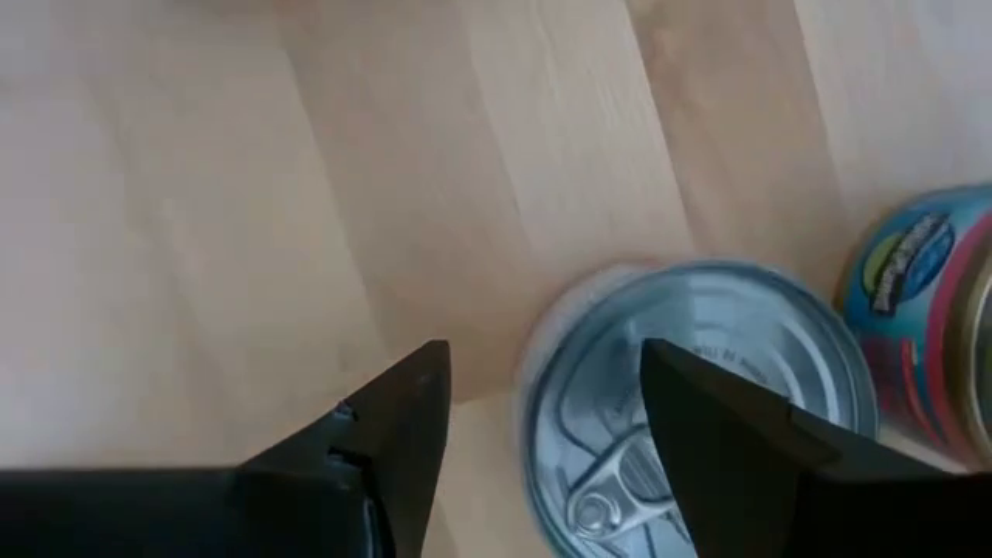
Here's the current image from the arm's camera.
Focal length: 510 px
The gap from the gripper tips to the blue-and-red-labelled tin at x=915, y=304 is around 0.10 metres.
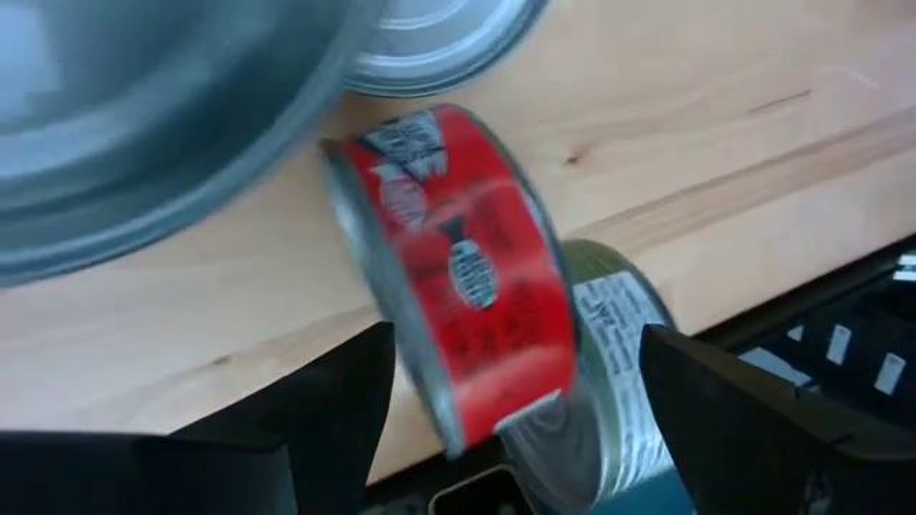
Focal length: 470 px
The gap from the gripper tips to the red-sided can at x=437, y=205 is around 0.04 metres.
